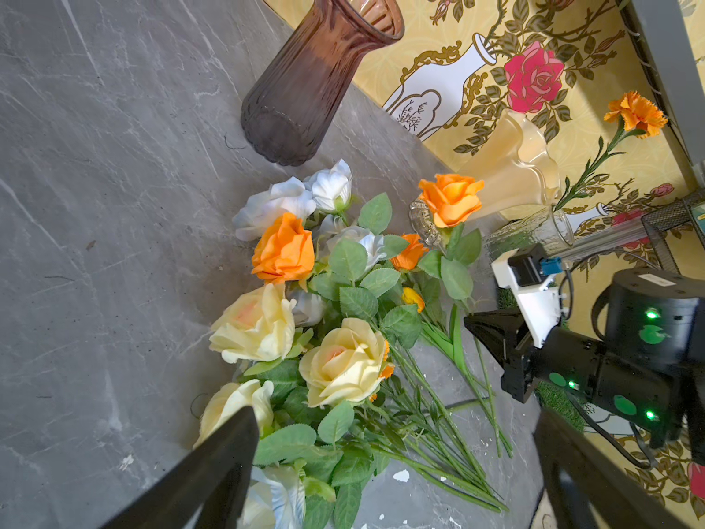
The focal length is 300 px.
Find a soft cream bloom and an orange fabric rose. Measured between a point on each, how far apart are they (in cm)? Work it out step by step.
Soft cream bloom: pixel (253, 329), depth ≈ 23.9 cm
Orange fabric rose: pixel (458, 191), depth ≈ 31.0 cm
Gap in the image plane ≈ 21.8 cm
Depth gap = 31.0 − 23.9 = 7.1 cm
Total distance = √(gap in the image plane² + depth gap²) = √(21.8² + 7.1²) = 22.9 cm
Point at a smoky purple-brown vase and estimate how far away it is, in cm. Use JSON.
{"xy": [291, 103], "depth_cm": 33.4}
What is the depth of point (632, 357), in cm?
24.4
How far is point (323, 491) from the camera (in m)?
0.260
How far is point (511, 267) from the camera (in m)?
0.292
